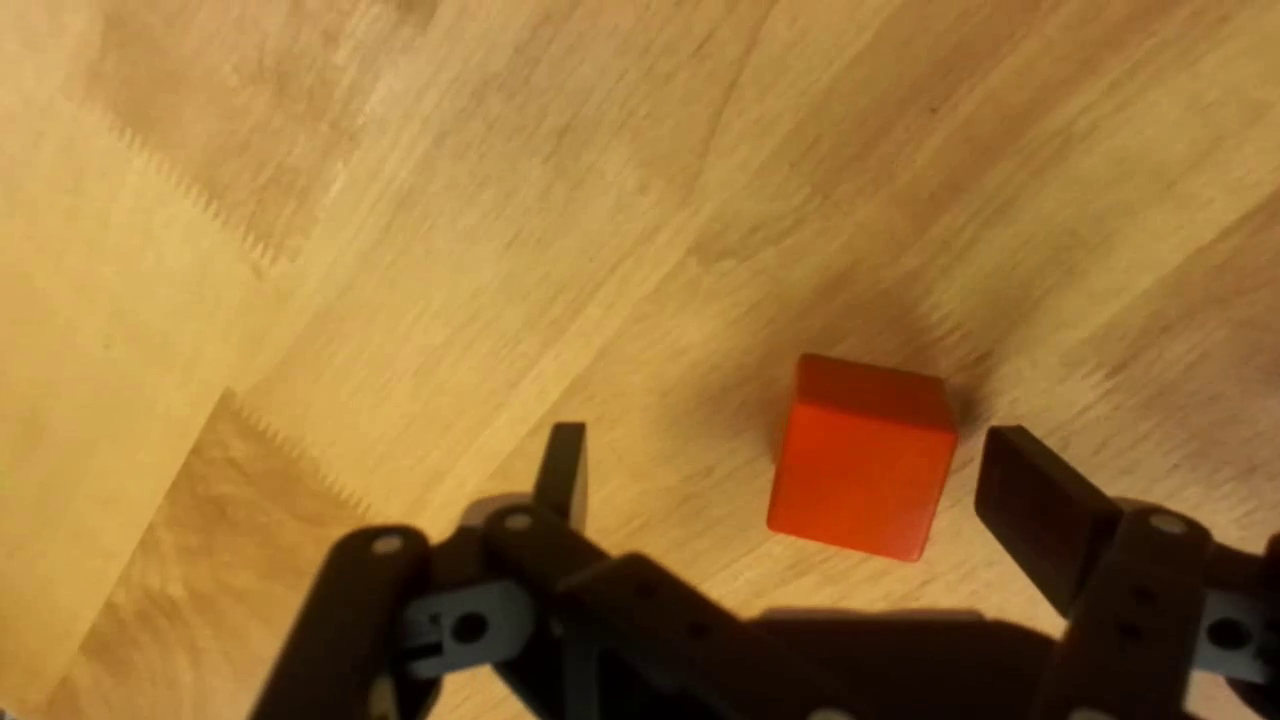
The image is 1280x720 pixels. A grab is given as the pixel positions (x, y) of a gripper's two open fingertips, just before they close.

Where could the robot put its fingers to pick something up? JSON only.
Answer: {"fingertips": [[735, 417], [980, 461]]}

